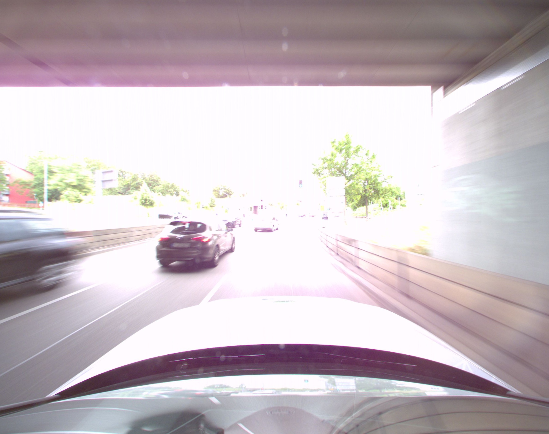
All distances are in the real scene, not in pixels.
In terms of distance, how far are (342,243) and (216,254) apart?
13.7ft

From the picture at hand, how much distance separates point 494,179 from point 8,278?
9.57m

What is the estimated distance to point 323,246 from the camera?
10.2m

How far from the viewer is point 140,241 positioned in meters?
11.5

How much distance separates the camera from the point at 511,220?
4.10 meters

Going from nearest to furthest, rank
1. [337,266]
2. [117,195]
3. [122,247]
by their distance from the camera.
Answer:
[337,266], [122,247], [117,195]

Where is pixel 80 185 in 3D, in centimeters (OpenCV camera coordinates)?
(-1640, -267, 1795)

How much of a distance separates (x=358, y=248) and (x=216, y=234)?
169 inches

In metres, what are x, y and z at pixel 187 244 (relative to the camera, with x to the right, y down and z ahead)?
(-2.41, 0.76, 5.86)

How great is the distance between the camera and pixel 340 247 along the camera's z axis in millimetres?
7448

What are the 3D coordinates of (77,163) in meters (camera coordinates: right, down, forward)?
(-16.61, -4.44, 17.91)

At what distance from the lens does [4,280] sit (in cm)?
373

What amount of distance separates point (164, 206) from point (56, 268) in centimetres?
6110

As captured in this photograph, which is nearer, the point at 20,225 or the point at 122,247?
the point at 20,225

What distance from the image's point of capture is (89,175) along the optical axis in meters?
18.1

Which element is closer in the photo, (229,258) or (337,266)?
(337,266)

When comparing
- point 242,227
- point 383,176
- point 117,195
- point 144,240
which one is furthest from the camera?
point 117,195

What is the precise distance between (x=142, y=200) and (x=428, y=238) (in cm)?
5733

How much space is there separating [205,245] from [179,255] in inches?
27.8

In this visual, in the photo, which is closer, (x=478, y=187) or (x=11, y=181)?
(x=478, y=187)

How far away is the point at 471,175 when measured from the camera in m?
4.93

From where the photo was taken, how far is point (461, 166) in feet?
17.0

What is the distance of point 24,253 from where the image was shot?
394 centimetres
